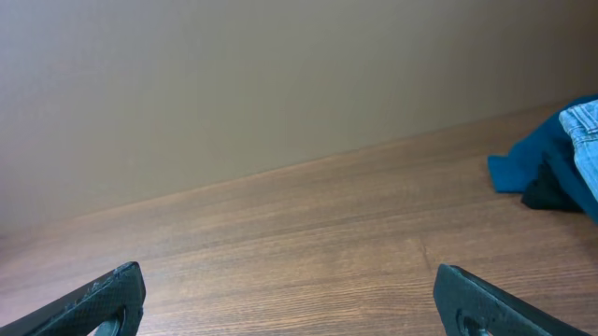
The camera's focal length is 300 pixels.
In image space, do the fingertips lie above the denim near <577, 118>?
no
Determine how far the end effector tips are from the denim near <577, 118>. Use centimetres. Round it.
42
